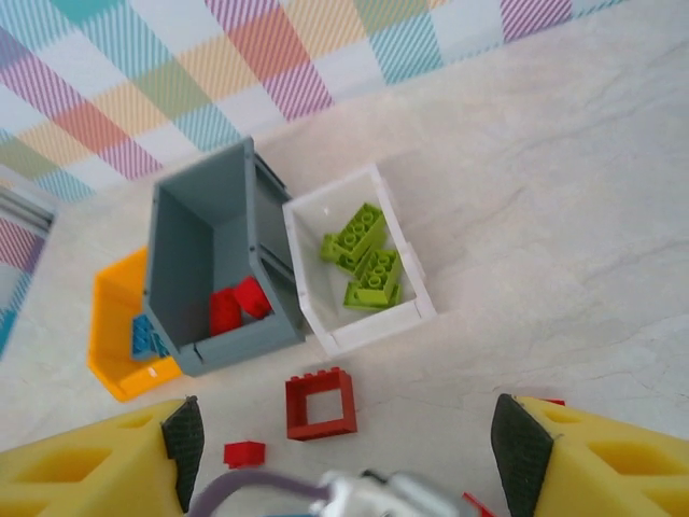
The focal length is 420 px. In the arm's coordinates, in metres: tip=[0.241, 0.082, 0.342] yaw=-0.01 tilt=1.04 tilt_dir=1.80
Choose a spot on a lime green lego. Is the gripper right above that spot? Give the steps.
Lime green lego: at (355, 239)
Where the gripper would land: (492, 485)
Error right in the image ≈ -0.098 m
Error up in the image ≈ 0.243 m
Image right, in the arm's axes = (cos(yaw), sin(yaw)) = (cos(-0.01), sin(-0.01)) = (1.000, -0.010)
Image up, in the arm's axes = (-sin(yaw), cos(yaw)) = (0.010, 1.000)
Move = error right × image right + error up × image up = -0.098 × (1.000, -0.010) + 0.243 × (0.010, 1.000) = (-0.096, 0.244) m
Target = tip + move = (0.241, 0.082) + (-0.096, 0.244) = (0.145, 0.326) m
Length of the move = √((-0.096)² + 0.244²) = 0.262 m
Lined up (within 0.02 m)? 0.262 ≥ 0.02, so no
